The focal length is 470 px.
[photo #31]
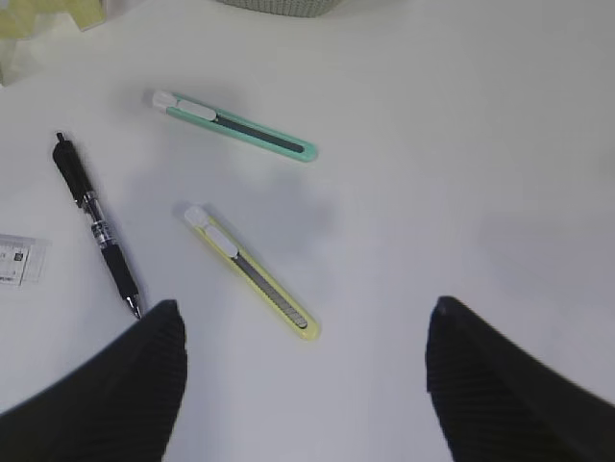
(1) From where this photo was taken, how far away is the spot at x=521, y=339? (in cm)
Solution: Roughly 35cm.
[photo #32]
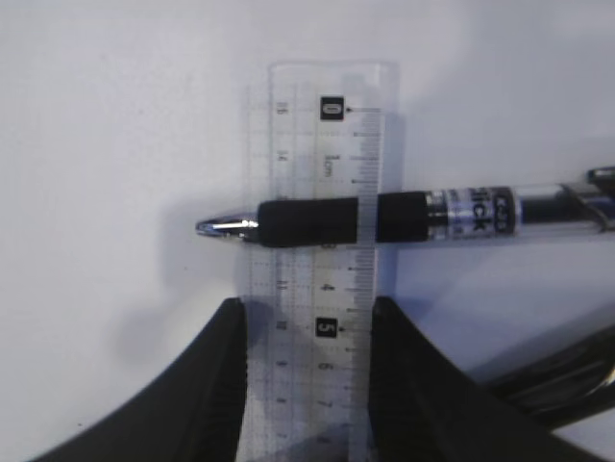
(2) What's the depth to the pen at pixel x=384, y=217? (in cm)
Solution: Approximately 11cm.
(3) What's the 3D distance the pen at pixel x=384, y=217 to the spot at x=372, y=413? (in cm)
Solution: That's roughly 4cm.
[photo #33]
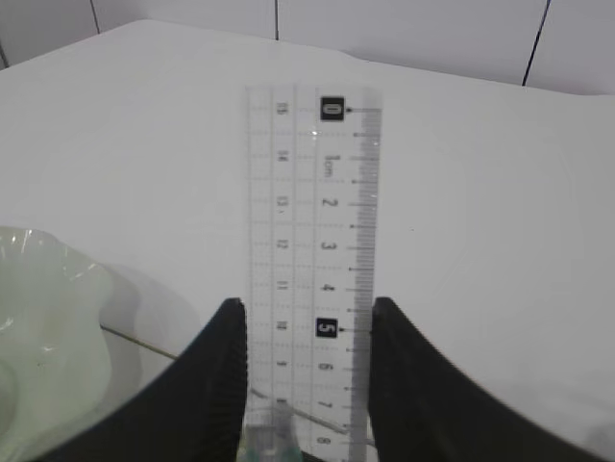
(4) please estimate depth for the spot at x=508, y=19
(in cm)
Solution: It's about 66cm away.
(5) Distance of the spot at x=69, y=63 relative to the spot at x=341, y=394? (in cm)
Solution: The distance is about 76cm.
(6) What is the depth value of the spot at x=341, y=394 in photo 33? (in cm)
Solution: Approximately 12cm.
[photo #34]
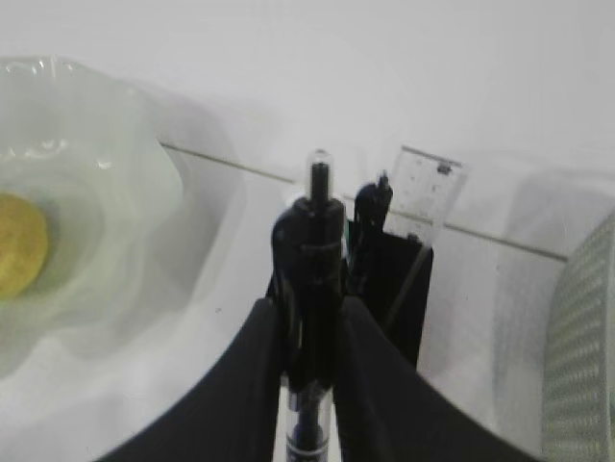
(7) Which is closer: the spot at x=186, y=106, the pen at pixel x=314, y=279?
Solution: The pen at pixel x=314, y=279, it seems.
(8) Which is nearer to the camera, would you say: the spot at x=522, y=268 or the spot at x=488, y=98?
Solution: Should be the spot at x=522, y=268.
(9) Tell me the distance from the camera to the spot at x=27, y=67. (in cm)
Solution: Depth: 34cm.
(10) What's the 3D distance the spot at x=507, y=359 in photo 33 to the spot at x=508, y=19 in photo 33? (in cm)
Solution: 52cm
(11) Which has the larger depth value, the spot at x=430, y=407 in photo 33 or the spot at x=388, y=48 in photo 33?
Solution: The more distant is the spot at x=388, y=48 in photo 33.
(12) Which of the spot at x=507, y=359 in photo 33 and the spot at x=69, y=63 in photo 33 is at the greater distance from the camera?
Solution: The spot at x=69, y=63 in photo 33 is further away.
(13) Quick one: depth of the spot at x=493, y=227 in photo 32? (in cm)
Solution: 10cm, roughly.
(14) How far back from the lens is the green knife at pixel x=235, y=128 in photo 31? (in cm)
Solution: About 36cm from the camera.
